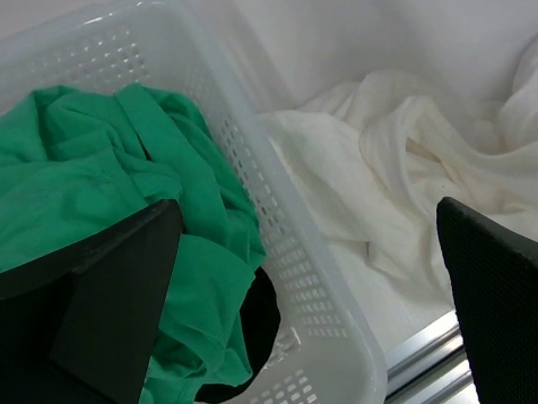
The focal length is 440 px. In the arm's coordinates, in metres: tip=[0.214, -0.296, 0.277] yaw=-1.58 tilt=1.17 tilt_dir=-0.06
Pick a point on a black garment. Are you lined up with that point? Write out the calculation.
Black garment: pixel (259, 315)
Going straight down, the gripper lands at: (272, 253)
Offset right in the picture ≈ -0.009 m
Offset up in the picture ≈ -0.046 m
Picture right, in the arm's axes = (cos(yaw), sin(yaw)) = (cos(-1.58), sin(-1.58)) = (-0.009, -1.000)
Picture up, in the arm's axes = (-sin(yaw), cos(yaw)) = (1.000, -0.009)
Move = offset right · picture right + offset up · picture up = -0.009 · (-0.009, -1.000) + (-0.046) · (1.000, -0.009) = (-0.046, 0.009) m
New position = tip + move = (0.214, -0.296) + (-0.046, 0.009) = (0.168, -0.287) m
Length of the move = √((-0.046)² + 0.009²) = 0.047 m
Lined up (within 0.02 m)? 0.047 ≥ 0.02, so no
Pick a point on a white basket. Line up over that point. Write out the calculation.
White basket: pixel (324, 372)
Going straight down, the gripper lands at: (272, 253)
Offset right in the picture ≈ 0.042 m
Offset up in the picture ≈ -0.089 m
Picture right, in the arm's axes = (cos(yaw), sin(yaw)) = (cos(-1.58), sin(-1.58)) = (-0.009, -1.000)
Picture up, in the arm's axes = (-sin(yaw), cos(yaw)) = (1.000, -0.009)
Move = offset right · picture right + offset up · picture up = 0.042 · (-0.009, -1.000) + (-0.089) · (1.000, -0.009) = (-0.089, -0.041) m
New position = tip + move = (0.214, -0.296) + (-0.089, -0.041) = (0.125, -0.337) m
Length of the move = √((-0.089)² + (-0.041)²) = 0.098 m
Lined up to begin with (within 0.02 m)? 0.098 ≥ 0.02, so no
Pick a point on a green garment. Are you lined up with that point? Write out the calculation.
Green garment: pixel (76, 160)
Going straight down, the gripper lands at: (272, 253)
Offset right in the picture ≈ -0.129 m
Offset up in the picture ≈ 0.050 m
Picture right, in the arm's axes = (cos(yaw), sin(yaw)) = (cos(-1.58), sin(-1.58)) = (-0.009, -1.000)
Picture up, in the arm's axes = (-sin(yaw), cos(yaw)) = (1.000, -0.009)
Move = offset right · picture right + offset up · picture up = -0.129 · (-0.009, -1.000) + 0.050 · (1.000, -0.009) = (0.051, 0.129) m
New position = tip + move = (0.214, -0.296) + (0.051, 0.129) = (0.265, -0.167) m
Length of the move = √(0.051² + 0.129²) = 0.139 m
Lined up (within 0.02 m)? 0.139 ≥ 0.02, so no
